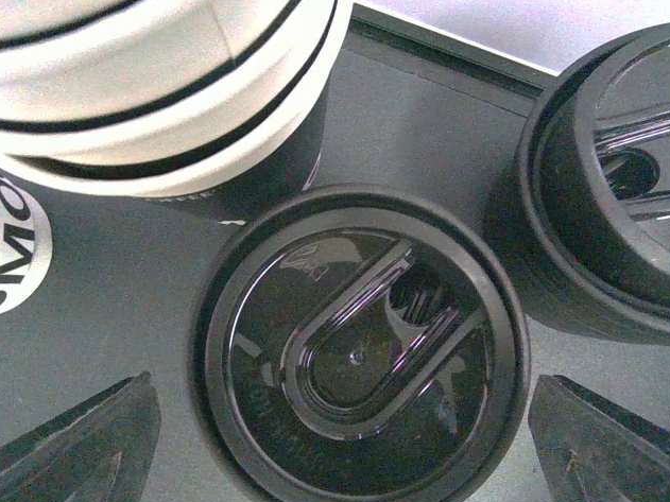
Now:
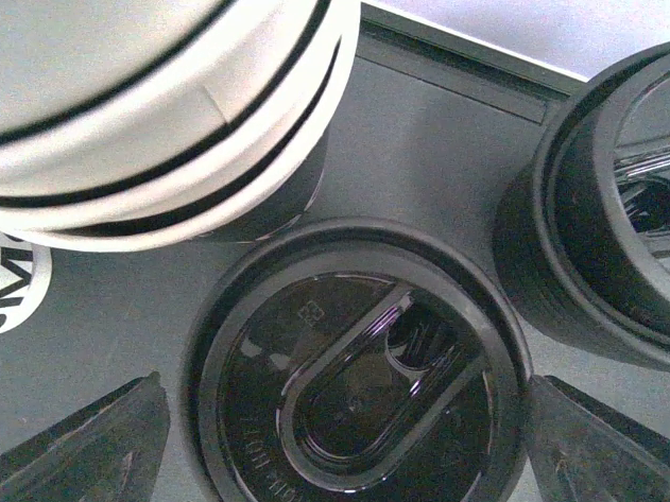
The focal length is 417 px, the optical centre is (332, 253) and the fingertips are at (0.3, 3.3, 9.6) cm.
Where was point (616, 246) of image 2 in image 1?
[597, 211]
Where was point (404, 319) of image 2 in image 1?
[404, 282]
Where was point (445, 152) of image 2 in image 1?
[437, 141]
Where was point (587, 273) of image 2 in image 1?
[573, 245]
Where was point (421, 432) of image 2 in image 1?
[419, 385]
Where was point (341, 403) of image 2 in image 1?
[343, 357]
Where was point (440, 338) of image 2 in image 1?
[439, 297]
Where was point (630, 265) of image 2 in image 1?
[610, 228]
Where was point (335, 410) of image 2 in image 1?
[337, 363]
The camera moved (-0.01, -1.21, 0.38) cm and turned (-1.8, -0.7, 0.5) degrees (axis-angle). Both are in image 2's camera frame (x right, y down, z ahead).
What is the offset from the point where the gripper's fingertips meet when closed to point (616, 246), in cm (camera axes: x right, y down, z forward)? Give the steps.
Same point in image 1: (597, 211)
Lens distortion: small
With the camera's turn undone = (597, 211) rotated by (1.8, 0.7, -0.5) degrees = (605, 195)
Disparity in y = 195 − 246 = -51 px
Pixels from centre = 195 − 253 = -58 px
Depth = (focal length × move down − pixels from centre × move ahead) / disparity = (417 × (-1.21) − (-58) × 0.38) / (-51) = (-504.57 − (-22.04)) / (-51) = -482.53 / (-51) = 9.5 cm
Right of the camera = (x − centre x) × depth / focal length = (616 − 332) × 9.5 / 417 = 6.5 cm
Down from the camera = (y − centre y) × depth / focal length = (246 − 253) × 9.5 / 417 = -0.2 cm
Offset = (right, down, depth) − fingertips = (6.5, -0.2, 9.5) − (0.3, 3.3, 9.6) = (6.2, -3.5, -0.1) cm
Between the fingers? no
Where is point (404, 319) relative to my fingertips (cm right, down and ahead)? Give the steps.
Same point in image 1: (404, 282)
Lens distortion: small
With the camera's turn undone = (404, 282) rotated by (1.8, 0.7, -0.5) degrees = (409, 268)
Disparity in y = 268 − 319 = -51 px
Pixels from centre = 268 − 253 = 15 px
Depth = (focal length × move down − pixels from centre × move ahead) / disparity = (417 × (-1.21) − 15 × 0.38) / (-51) = (-504.57 − 5.7) / (-51) = -510.27 / (-51) = 10.0 cm
Right of the camera = (x − centre x) × depth / focal length = (404 − 332) × 10.0 / 417 = 1.7 cm
Down from the camera = (y − centre y) × depth / focal length = (319 − 253) × 10.0 / 417 = 1.6 cm
Offset = (right, down, depth) − fingertips = (1.7, 1.6, 10.0) − (0.3, 3.3, 9.6) = (1.4, -1.7, 0.4) cm
Between the fingers? maybe
